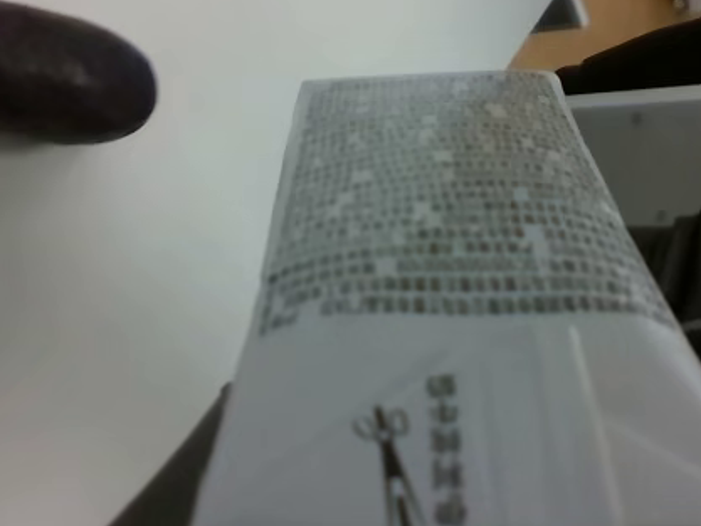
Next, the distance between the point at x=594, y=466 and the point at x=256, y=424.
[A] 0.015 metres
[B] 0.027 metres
[B] 0.027 metres
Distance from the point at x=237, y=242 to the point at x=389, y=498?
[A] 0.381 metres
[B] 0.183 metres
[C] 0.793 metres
[A] 0.381 metres
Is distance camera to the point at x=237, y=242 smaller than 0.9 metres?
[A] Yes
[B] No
[A] Yes
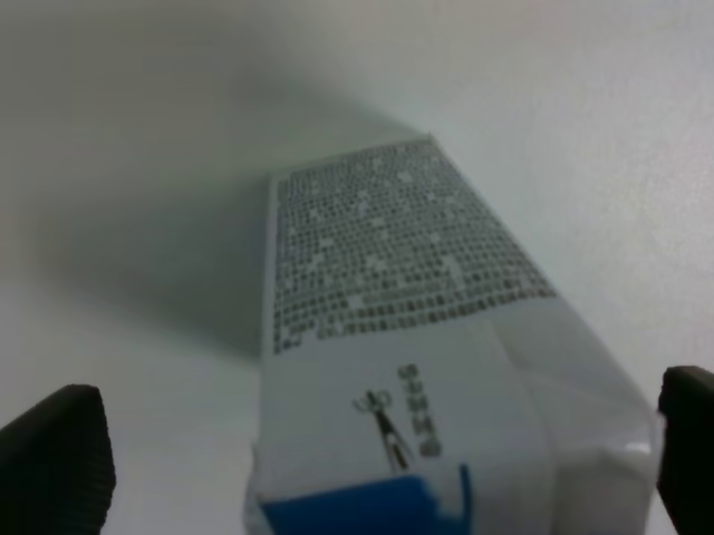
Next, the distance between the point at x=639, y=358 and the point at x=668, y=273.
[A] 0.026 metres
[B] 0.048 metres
[A] 0.026 metres
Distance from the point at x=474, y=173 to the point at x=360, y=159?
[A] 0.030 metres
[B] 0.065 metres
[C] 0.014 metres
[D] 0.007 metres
[A] 0.030 metres
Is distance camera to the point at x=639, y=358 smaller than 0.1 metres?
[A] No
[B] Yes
[A] No
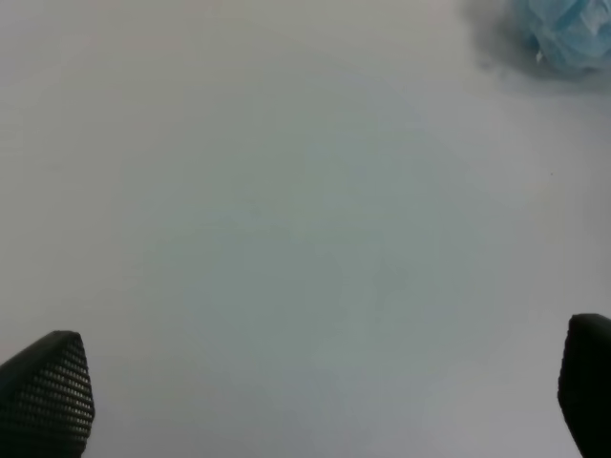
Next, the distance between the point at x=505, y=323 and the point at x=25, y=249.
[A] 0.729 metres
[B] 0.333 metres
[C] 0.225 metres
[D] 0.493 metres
[B] 0.333 metres
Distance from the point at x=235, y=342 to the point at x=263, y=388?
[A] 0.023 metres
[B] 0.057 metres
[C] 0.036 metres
[C] 0.036 metres
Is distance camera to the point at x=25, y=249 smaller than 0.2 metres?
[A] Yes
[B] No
[B] No
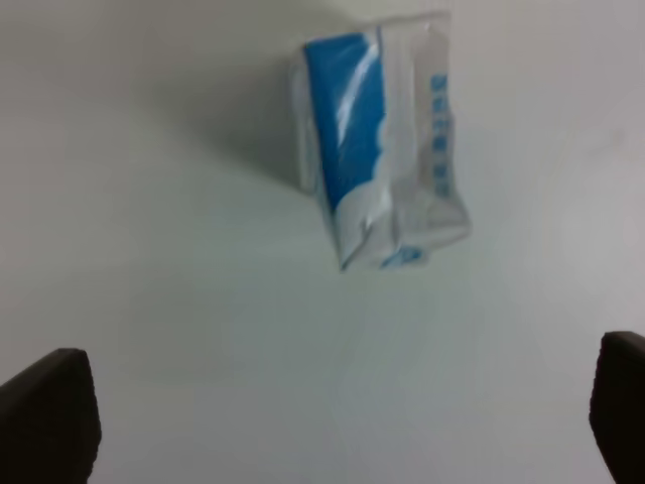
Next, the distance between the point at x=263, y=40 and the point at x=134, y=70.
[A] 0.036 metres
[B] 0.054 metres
[B] 0.054 metres
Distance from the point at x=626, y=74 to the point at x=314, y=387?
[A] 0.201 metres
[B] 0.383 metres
[A] 0.201 metres
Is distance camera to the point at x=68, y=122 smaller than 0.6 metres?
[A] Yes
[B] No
[A] Yes
